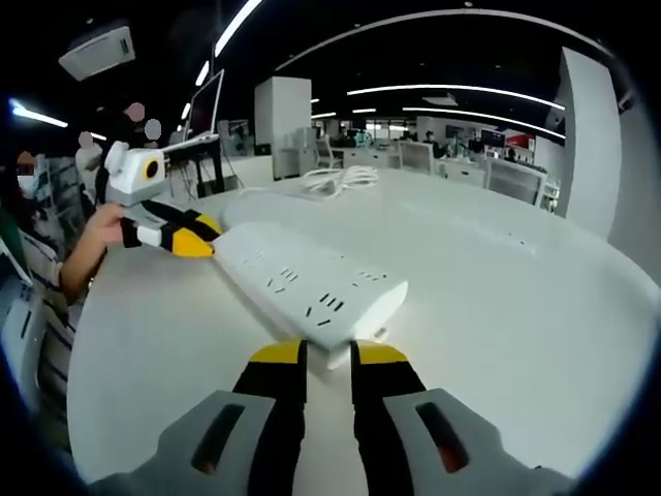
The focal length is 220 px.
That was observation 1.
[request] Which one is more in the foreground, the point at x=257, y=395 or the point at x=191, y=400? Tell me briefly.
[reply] The point at x=257, y=395.
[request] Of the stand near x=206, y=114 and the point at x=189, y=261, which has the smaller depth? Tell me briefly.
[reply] Going with the point at x=189, y=261.
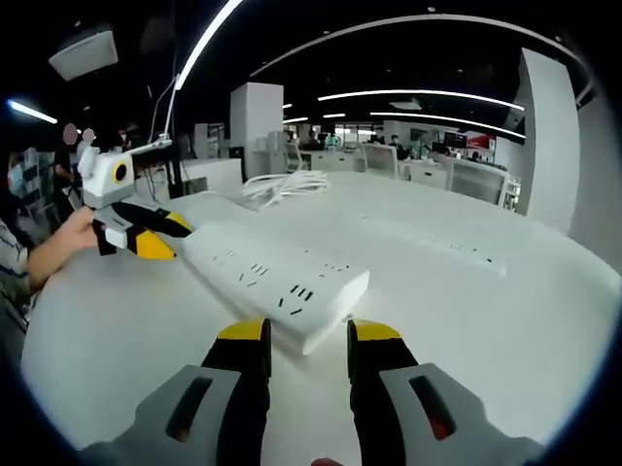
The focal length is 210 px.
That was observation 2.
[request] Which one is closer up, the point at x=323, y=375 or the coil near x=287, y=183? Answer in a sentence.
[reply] That would be the point at x=323, y=375.
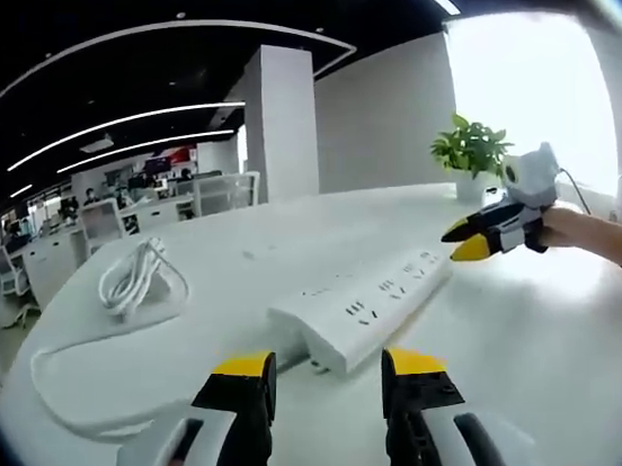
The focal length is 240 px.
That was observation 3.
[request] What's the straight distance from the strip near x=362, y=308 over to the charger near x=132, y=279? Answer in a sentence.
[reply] I'd say 26.6 cm.
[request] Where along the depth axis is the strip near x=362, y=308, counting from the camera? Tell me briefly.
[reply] Looks like 16.9 cm.
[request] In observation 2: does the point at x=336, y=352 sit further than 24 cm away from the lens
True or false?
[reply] false
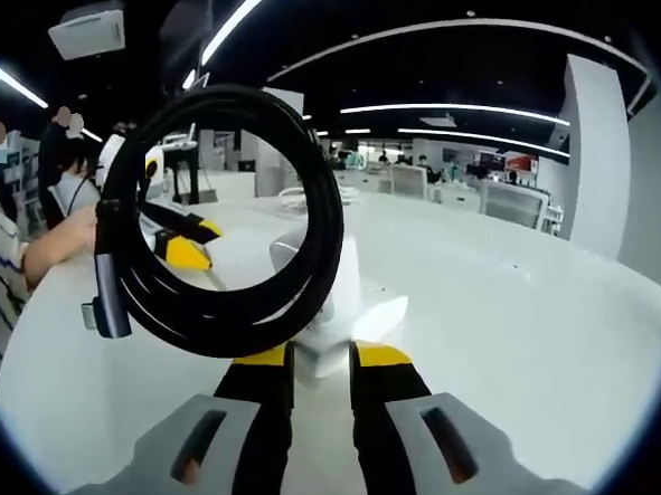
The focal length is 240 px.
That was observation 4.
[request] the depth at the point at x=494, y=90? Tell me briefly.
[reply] Estimated at 259.4 cm.
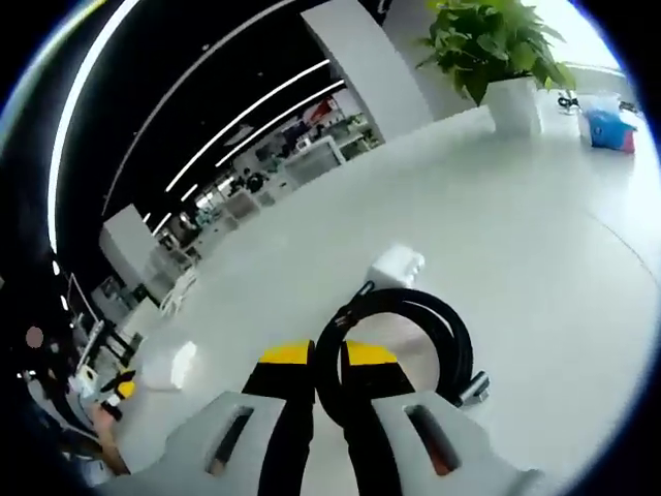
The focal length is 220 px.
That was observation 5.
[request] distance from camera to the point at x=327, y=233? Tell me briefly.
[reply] Looks like 42.2 cm.
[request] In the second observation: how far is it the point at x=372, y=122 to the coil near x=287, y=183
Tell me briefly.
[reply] Roughly 512.8 cm in a straight line.
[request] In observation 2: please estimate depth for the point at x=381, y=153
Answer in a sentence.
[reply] I'd say 207.6 cm.
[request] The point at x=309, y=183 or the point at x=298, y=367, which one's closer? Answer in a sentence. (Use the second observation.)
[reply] The point at x=298, y=367 is in front.
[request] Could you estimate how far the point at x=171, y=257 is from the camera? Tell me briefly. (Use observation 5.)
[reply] About 324.4 cm.
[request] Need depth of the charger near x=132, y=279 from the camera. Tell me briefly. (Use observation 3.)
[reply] Around 23.0 cm.
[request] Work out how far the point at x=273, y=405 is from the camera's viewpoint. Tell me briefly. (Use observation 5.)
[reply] Roughly 5.8 cm.
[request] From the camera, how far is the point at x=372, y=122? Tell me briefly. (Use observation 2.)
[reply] Around 453.6 cm.
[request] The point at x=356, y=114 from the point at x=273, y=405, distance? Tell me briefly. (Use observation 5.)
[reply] Around 521.0 cm, point to point.
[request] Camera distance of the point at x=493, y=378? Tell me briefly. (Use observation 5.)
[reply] Depth: 9.1 cm.
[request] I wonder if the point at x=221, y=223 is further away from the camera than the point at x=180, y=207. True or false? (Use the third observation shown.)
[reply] false
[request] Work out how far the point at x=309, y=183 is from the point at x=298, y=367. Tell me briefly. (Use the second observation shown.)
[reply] Around 46.8 cm, point to point.
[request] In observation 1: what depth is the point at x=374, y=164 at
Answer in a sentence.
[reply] It's roughly 267.1 cm from the lens.
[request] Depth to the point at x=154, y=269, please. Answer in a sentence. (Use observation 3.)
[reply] It's roughly 25.1 cm from the lens.
